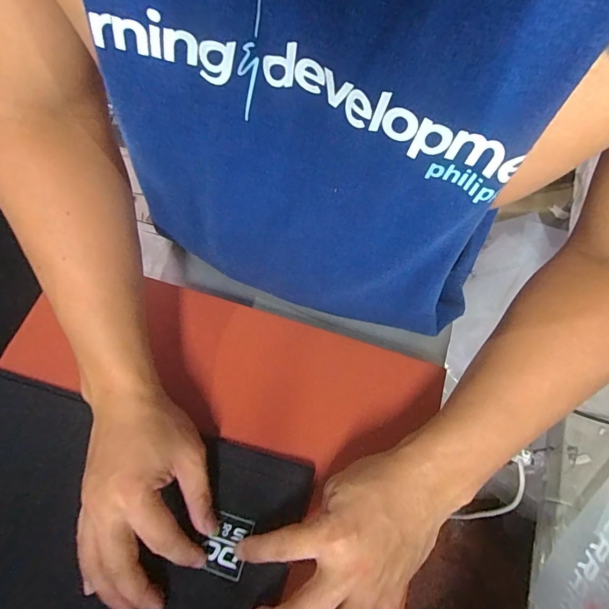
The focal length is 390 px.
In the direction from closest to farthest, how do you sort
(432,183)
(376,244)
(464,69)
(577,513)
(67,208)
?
(464,69), (432,183), (376,244), (67,208), (577,513)

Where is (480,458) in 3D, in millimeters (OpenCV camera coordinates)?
(121, 105, 266)

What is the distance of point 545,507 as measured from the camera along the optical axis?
450 mm

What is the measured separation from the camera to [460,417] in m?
0.27

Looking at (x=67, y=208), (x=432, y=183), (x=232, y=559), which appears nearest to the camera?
(x=432, y=183)

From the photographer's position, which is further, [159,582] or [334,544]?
[159,582]

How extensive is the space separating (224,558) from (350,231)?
0.864ft

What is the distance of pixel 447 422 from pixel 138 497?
8.57 inches

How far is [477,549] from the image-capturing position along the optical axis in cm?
51.1

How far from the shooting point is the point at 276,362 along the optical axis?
1.202 ft

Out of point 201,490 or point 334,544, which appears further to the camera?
point 201,490

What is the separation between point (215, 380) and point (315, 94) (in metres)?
0.26

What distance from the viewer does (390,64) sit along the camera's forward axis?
0.14m

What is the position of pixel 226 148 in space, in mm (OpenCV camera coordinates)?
(-43, -87, 216)

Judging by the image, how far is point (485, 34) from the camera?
0.419 feet

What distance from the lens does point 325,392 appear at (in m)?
0.35

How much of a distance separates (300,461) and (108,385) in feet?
0.54

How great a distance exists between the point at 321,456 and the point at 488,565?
33.7 centimetres

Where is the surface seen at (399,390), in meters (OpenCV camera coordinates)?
(0.085, 0.077, 0.348)

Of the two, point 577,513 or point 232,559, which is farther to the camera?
point 577,513

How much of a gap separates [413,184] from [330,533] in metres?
0.22

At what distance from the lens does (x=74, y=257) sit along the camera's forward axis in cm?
27.3

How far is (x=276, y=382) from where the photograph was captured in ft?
1.17
